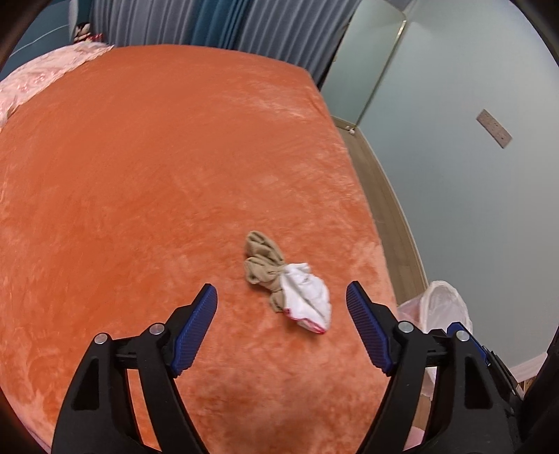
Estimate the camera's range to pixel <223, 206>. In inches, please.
13.1 inches.
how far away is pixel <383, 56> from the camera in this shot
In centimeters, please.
132.8 centimeters.
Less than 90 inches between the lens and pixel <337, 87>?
Yes.
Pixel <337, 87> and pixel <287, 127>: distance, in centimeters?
157.3 centimeters.
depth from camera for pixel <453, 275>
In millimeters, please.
846 millimeters.
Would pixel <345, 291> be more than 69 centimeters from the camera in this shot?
No.
